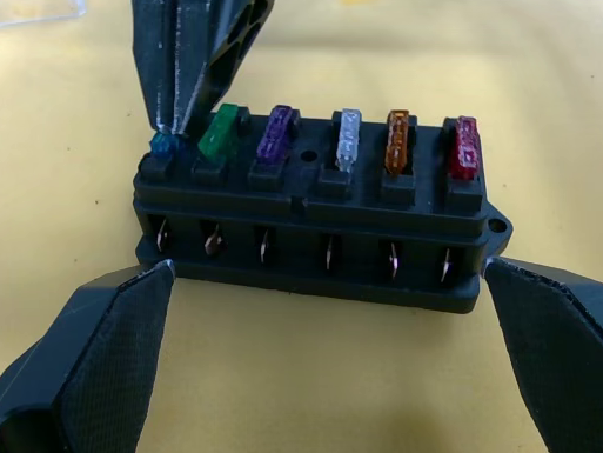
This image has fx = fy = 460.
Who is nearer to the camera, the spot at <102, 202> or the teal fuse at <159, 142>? teal fuse at <159, 142>
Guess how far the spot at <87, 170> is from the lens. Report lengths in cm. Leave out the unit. 15.5
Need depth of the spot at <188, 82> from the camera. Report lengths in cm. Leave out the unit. 11.0
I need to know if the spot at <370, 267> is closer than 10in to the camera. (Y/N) Y
